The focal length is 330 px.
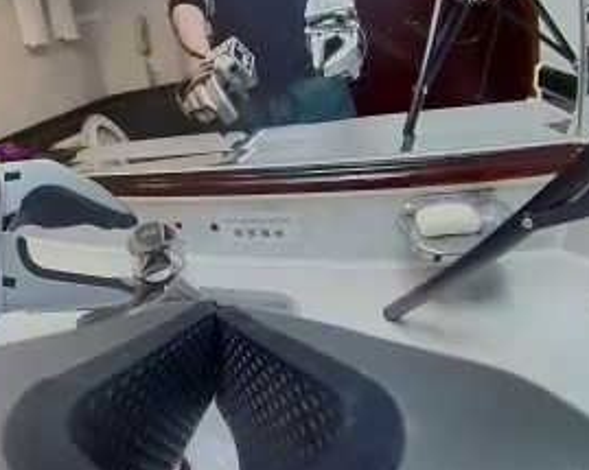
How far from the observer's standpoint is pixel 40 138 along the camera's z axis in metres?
1.300

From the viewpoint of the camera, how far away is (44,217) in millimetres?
215

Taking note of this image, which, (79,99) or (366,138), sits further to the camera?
(79,99)

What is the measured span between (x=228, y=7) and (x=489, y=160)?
0.764 m

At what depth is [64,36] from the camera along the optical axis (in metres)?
1.266

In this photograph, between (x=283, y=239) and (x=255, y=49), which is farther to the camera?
(x=255, y=49)

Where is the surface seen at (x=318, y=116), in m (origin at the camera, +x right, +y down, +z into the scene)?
(0.076, -0.326, 0.899)

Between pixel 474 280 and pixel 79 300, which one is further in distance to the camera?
pixel 474 280

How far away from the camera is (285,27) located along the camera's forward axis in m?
0.754

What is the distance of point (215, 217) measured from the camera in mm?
411

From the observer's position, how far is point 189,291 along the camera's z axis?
35.7 cm

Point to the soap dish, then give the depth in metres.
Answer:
(452,219), 0.308 metres

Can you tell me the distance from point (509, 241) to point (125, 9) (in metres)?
2.085

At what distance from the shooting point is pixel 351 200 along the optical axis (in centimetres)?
36.7

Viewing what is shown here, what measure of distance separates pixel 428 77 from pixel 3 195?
513 millimetres

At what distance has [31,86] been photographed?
1.199m

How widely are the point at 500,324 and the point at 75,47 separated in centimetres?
212.3

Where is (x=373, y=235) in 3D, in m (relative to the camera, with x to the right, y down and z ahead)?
(0.089, 0.002, 0.389)
